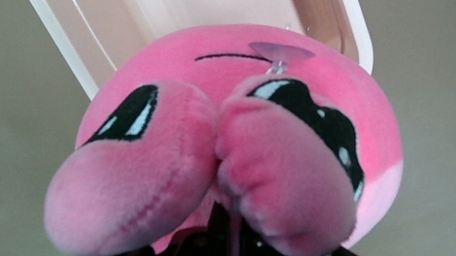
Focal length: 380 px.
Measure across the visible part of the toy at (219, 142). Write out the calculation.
True span ≈ 16.1 cm
Edge pixels: (76, 142), (400, 143)
Apparent span = √((400 - 76)² + (143 - 142)²) = 324 px
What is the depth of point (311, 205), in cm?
9.9
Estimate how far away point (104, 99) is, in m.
0.184
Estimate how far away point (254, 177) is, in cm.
10.6
